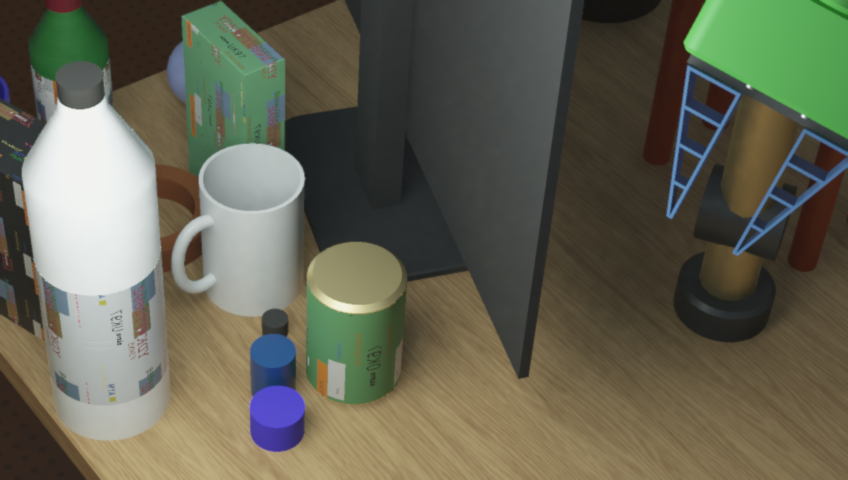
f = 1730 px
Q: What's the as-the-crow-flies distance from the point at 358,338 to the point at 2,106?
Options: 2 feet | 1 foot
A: 1 foot
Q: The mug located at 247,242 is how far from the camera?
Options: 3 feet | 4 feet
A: 4 feet
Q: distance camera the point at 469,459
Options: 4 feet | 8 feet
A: 4 feet
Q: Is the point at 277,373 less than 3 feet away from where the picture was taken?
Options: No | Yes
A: No
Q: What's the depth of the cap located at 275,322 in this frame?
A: 4 feet.
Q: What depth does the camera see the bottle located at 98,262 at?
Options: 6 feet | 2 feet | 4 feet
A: 4 feet
